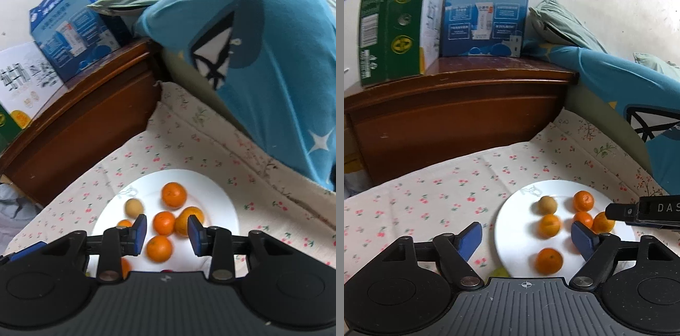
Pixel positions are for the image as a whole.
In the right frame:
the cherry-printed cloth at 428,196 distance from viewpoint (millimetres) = 288
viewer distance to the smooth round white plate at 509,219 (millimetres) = 259
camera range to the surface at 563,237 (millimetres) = 250
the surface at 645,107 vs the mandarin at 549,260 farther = surface at 645,107
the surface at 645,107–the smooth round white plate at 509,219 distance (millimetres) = 273
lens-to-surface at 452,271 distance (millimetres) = 66
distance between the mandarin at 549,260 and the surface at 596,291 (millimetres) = 159
